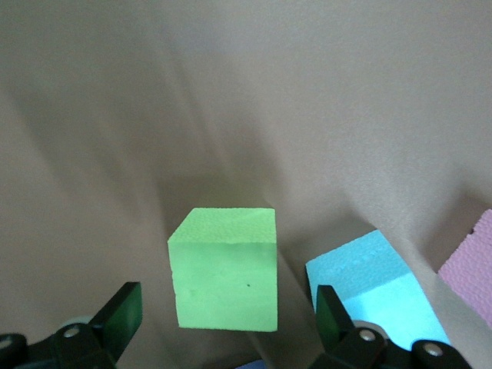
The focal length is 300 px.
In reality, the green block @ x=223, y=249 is 0.060 m wide.
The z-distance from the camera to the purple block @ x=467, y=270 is 0.198 m.
